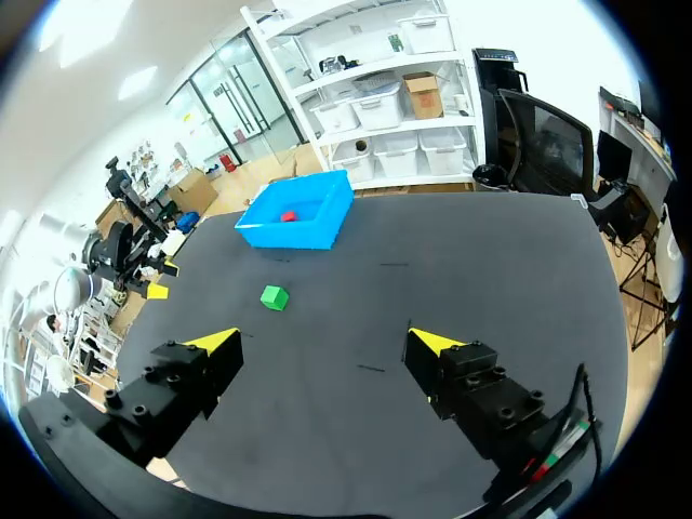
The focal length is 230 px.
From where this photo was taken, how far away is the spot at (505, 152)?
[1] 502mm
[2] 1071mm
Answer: 2
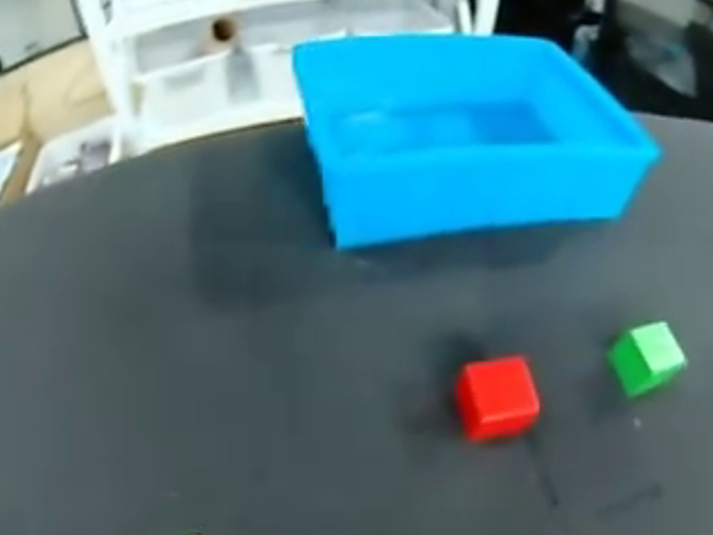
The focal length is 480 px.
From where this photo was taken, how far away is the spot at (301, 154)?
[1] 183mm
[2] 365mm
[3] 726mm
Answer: 2
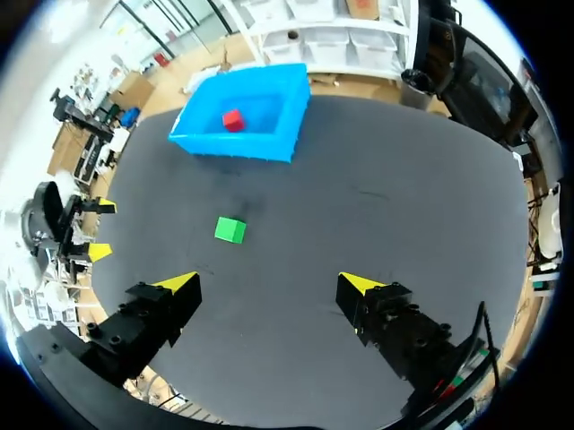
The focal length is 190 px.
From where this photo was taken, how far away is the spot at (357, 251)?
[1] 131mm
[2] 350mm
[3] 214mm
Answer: 3
